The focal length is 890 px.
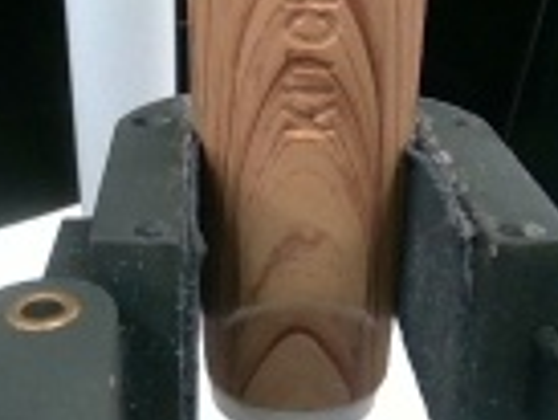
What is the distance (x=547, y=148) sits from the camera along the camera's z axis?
1.72 m

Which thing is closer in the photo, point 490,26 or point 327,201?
point 327,201

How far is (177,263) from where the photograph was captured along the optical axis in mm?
76

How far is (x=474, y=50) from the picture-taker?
157.5 centimetres

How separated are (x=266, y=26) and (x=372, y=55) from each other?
1.1 centimetres

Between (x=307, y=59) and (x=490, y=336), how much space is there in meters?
0.03

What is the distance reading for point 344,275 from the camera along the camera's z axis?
96 millimetres

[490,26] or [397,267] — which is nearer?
[397,267]

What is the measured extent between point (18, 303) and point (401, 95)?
0.145 feet

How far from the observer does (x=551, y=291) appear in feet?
0.25

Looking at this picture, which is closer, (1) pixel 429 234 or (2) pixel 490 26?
(1) pixel 429 234

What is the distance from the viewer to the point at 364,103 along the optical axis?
0.09 m

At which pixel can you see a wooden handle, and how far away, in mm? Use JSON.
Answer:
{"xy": [311, 42], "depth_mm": 87}

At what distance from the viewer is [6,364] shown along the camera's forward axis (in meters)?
0.07

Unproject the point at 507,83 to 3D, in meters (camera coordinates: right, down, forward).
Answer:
(0.396, -0.223, 1.552)

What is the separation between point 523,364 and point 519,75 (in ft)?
5.01

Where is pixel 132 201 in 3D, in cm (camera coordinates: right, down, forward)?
(-1.4, -0.1, 8.2)

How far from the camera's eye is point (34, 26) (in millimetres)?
1273
